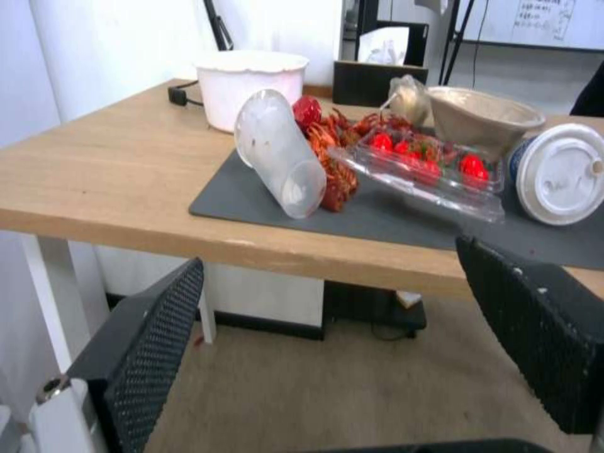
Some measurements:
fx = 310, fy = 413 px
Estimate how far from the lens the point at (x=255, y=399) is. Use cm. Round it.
100 cm
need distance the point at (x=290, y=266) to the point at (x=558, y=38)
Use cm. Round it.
281 cm
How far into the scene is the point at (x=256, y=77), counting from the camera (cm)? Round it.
49 cm
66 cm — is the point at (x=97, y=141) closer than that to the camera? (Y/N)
Y
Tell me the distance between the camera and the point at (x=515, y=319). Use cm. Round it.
9 cm
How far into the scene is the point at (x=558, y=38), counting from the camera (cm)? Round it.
216 cm
